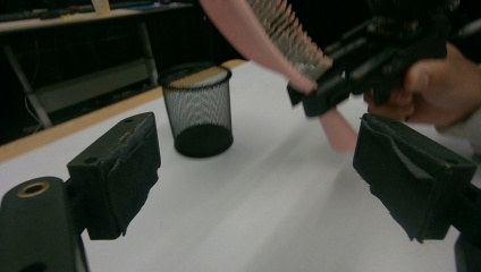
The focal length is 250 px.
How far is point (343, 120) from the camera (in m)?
0.235
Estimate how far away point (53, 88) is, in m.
1.428
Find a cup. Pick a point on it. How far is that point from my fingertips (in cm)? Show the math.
Where the fingertips would meet: at (262, 150), depth ≈ 11.2 cm
Cup: at (205, 87), depth ≈ 26.4 cm
Forward = object depth - fingertip depth = 26.4 - 11.2 = 15.2 cm
Right of the fingertips ≈ -4.7 cm
Down from the fingertips ≈ -5.8 cm
Distance = √(forward² + right² + down²) = √(15.2² + (-4.7)² + (-5.8)²) = 16.9 cm
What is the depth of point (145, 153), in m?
0.091
